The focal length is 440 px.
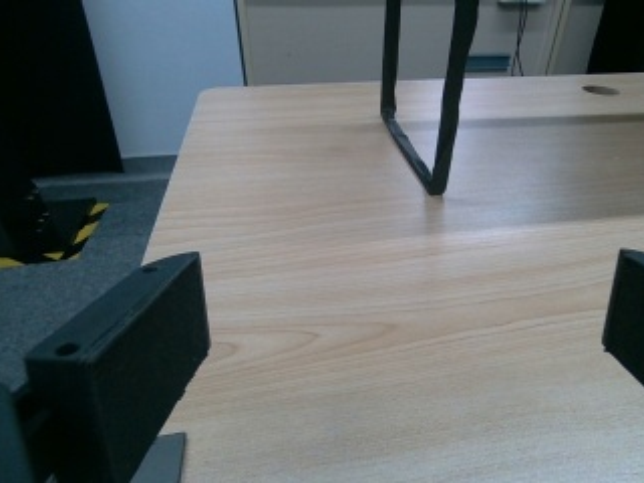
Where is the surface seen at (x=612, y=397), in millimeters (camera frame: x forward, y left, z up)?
(177, -125, -67)

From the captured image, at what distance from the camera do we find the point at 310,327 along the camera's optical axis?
221 mm

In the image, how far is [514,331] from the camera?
0.212 meters

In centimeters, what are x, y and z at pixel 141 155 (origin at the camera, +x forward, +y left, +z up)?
(178.9, 70.8, 33.9)

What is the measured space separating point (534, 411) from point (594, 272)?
0.119 metres

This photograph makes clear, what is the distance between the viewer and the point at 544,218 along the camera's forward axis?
30.4 centimetres

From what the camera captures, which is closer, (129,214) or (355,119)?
(355,119)

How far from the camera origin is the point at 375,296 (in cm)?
23.8

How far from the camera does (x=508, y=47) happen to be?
164.7 centimetres

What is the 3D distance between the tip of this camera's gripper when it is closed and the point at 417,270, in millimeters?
150

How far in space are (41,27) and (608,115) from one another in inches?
64.21

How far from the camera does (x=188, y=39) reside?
1.500m

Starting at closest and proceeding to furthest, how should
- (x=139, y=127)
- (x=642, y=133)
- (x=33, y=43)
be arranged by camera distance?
(x=642, y=133)
(x=33, y=43)
(x=139, y=127)

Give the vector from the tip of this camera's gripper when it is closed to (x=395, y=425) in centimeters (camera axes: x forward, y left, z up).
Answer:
(6.0, -1.0, -6.6)

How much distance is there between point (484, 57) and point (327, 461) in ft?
5.964

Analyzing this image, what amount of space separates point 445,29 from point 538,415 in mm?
1642

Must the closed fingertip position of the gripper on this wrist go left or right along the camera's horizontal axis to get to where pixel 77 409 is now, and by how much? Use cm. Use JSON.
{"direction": "left", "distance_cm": 5.1}

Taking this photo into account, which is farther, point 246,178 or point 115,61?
point 115,61

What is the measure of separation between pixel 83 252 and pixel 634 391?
5.105ft

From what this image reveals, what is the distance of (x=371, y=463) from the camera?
160 millimetres

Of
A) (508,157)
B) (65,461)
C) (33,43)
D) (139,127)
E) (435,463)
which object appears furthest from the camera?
(139,127)

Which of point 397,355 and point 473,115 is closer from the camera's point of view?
point 397,355

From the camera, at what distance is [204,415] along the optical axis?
0.594ft

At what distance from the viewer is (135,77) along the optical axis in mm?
1562

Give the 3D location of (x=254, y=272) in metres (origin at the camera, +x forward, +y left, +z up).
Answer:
(0.259, 0.039, -0.018)

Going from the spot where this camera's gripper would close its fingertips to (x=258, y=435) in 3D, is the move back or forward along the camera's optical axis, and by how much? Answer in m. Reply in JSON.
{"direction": "forward", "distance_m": 0.060}

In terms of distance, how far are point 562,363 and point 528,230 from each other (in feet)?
0.395
